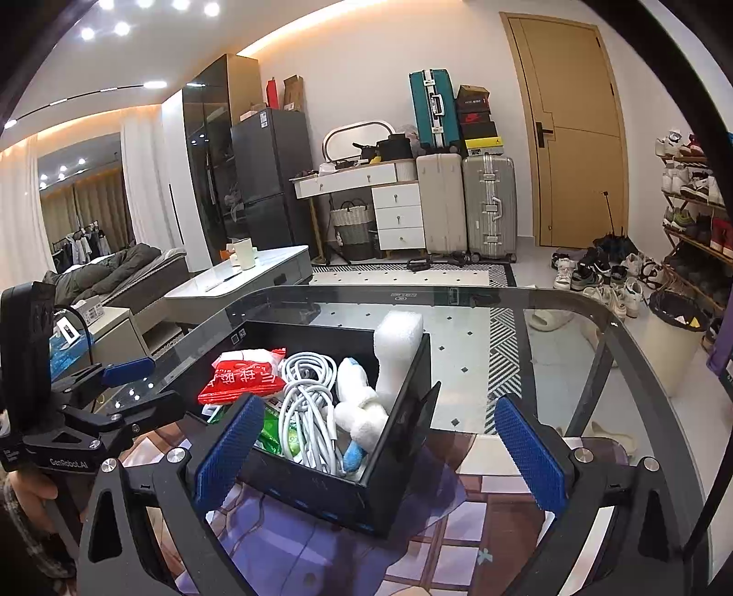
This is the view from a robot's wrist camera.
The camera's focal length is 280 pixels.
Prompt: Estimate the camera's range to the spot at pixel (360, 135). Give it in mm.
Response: 1947

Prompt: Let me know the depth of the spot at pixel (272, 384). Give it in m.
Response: 0.179

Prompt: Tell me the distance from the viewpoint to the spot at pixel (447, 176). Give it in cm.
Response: 159.4

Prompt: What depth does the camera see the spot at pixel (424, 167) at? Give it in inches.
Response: 63.6

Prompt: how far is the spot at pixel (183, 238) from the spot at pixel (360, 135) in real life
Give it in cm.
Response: 237.5

